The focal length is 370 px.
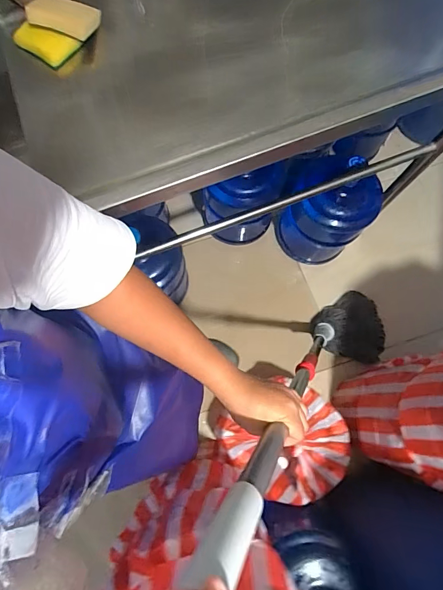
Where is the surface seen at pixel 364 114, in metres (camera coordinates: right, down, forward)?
(0.220, -0.282, 0.563)

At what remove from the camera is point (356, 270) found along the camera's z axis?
1.459m

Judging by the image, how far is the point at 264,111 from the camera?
0.566 meters

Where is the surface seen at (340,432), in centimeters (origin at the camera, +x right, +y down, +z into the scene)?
(32.8, 38.1, 111.2)

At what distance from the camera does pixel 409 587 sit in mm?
787

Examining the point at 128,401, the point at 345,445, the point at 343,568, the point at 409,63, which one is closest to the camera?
the point at 128,401

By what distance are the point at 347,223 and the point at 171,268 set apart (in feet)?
1.766

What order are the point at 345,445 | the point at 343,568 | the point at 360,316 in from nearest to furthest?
the point at 343,568, the point at 345,445, the point at 360,316

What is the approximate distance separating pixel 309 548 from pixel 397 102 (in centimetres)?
93.2

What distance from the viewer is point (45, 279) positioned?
0.276 metres

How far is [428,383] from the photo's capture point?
87.5 centimetres

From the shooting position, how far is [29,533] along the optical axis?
246 millimetres

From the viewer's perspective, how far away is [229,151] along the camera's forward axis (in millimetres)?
547

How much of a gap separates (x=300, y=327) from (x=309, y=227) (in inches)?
15.67

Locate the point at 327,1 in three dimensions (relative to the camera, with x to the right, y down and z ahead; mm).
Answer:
(210, -584, 693)

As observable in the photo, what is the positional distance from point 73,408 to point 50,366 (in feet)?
0.182

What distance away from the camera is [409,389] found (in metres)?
0.925

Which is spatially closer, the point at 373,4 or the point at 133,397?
the point at 133,397

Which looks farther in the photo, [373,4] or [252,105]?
[373,4]

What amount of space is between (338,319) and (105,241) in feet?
3.683

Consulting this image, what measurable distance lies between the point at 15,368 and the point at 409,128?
5.481 ft

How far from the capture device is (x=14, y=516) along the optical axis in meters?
0.244

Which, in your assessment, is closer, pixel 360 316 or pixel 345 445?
pixel 345 445
